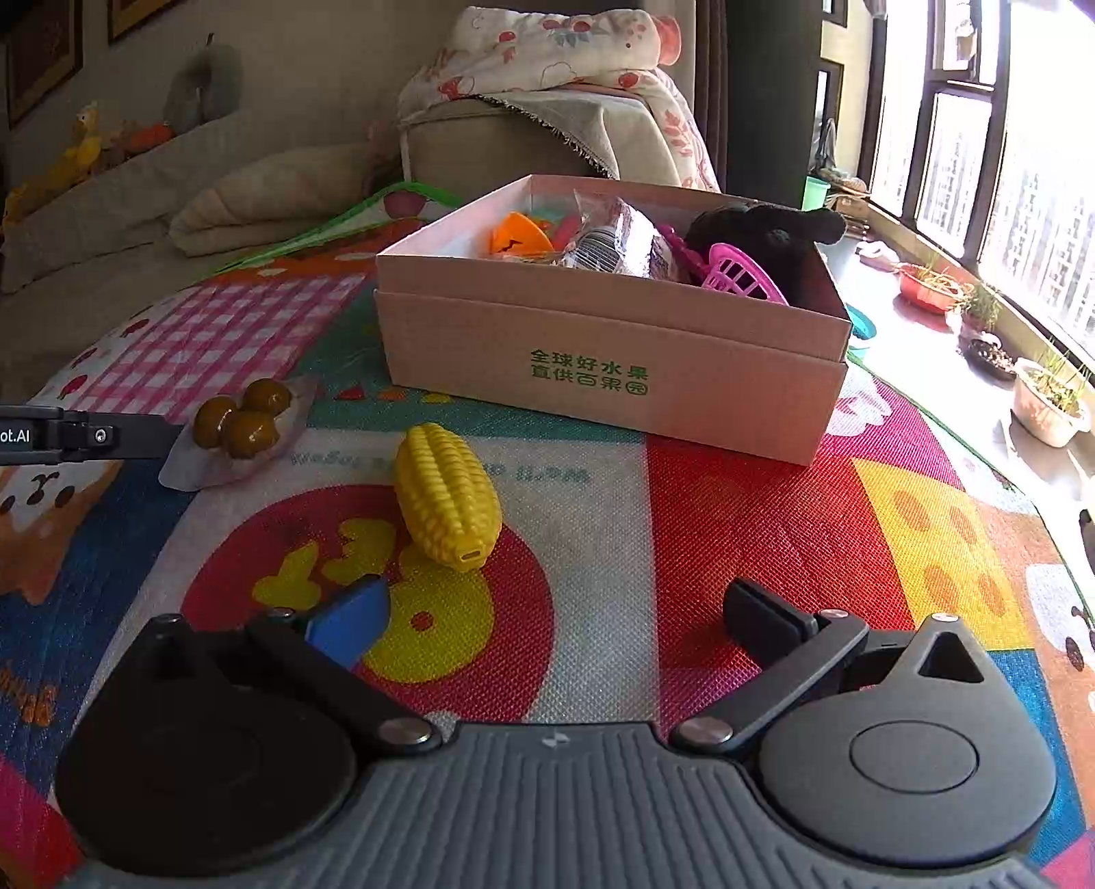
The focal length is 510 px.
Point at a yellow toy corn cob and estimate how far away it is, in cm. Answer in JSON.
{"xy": [449, 506], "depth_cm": 14.9}
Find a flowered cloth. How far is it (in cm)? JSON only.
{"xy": [562, 61], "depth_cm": 41.9}
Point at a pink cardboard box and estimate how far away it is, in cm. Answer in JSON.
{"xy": [616, 356], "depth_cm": 19.5}
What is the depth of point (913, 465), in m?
0.212
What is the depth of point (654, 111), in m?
0.454
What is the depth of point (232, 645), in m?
0.075
